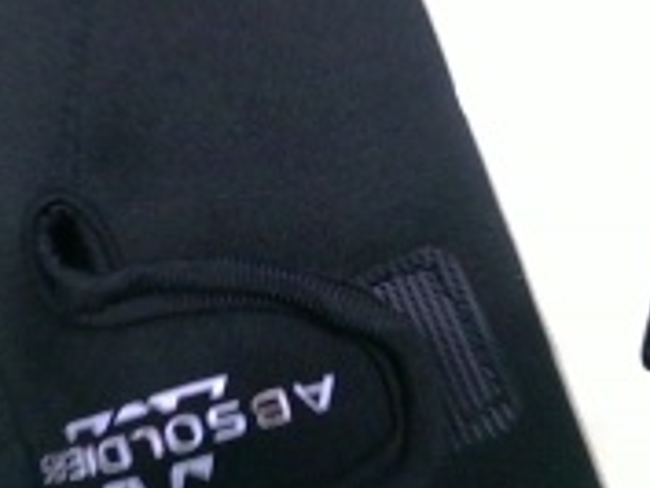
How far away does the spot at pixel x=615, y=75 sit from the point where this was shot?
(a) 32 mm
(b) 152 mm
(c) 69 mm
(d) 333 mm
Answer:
b
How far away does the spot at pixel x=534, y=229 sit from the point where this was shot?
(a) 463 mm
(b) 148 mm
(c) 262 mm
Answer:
b
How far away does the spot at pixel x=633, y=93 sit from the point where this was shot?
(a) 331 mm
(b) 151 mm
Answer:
b
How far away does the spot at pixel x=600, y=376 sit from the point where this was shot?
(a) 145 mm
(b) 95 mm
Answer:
a
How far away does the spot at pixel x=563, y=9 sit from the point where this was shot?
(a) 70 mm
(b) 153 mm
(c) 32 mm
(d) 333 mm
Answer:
b
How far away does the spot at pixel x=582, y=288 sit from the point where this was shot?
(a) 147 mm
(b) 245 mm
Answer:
a
